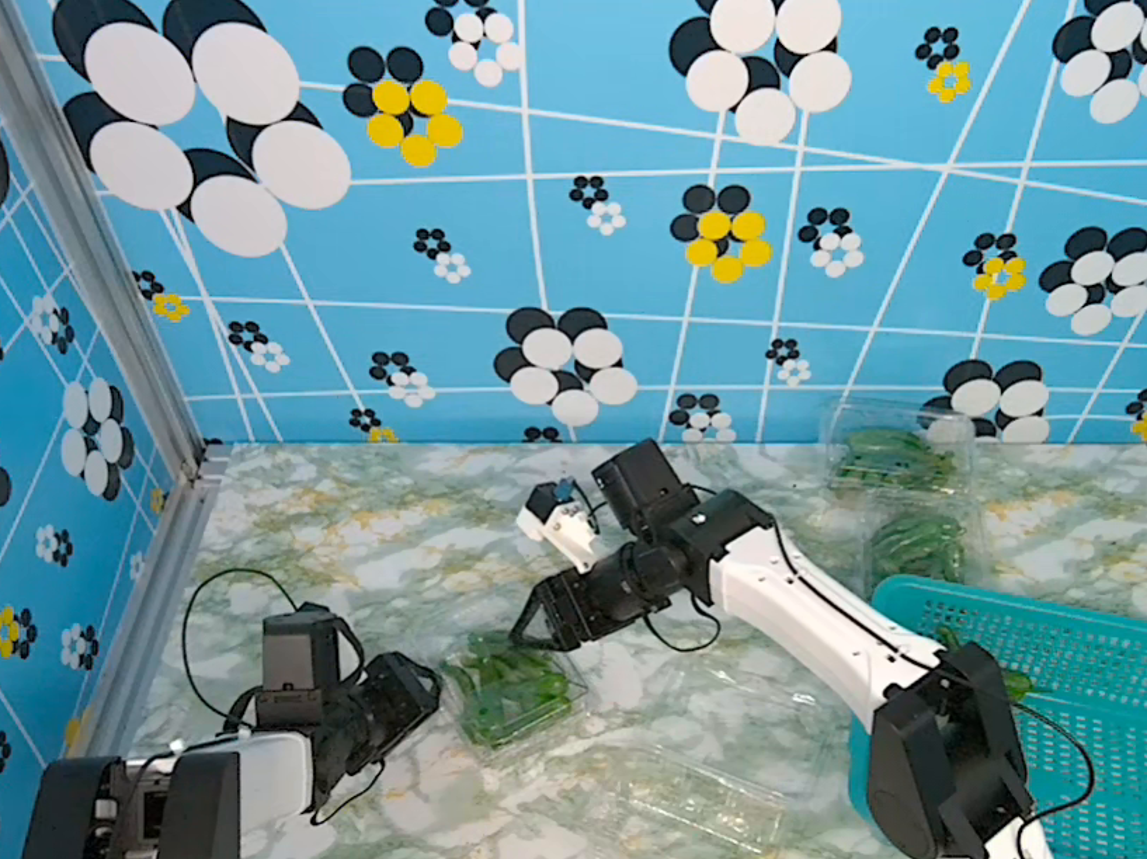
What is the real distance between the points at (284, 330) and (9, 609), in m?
0.402
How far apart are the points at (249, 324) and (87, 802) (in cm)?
74.3
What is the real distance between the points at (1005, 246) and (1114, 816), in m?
0.569
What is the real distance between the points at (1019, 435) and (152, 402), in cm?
102.8
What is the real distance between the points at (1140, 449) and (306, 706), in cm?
100.5
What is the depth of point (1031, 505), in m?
1.177
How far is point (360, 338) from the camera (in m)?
1.153
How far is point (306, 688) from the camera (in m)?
0.774
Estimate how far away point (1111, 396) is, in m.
1.202
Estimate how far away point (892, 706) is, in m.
0.646
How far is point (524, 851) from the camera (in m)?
0.924
